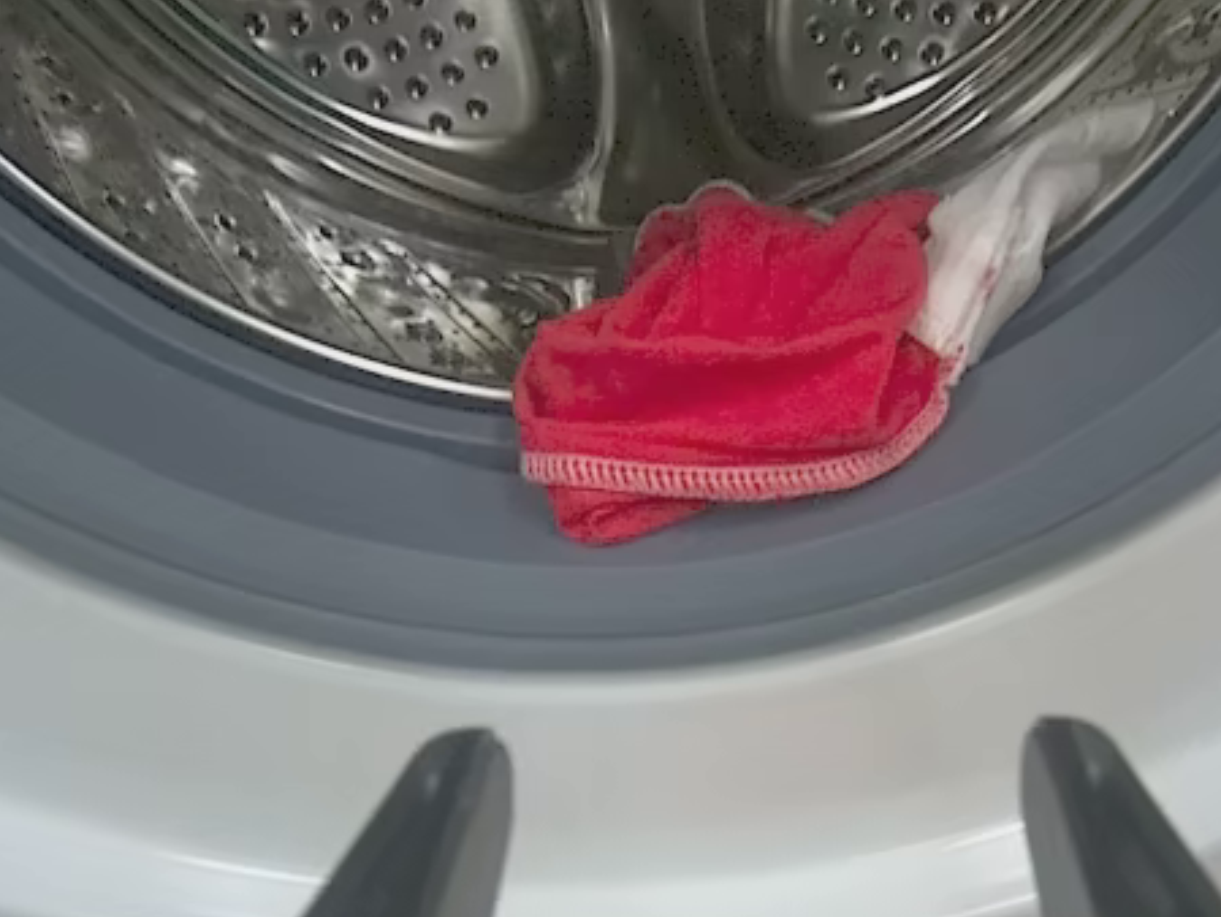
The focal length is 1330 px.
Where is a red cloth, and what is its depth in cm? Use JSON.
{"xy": [733, 381], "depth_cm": 26.6}
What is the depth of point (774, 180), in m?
0.559
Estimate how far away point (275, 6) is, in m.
0.514
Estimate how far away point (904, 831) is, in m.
0.309
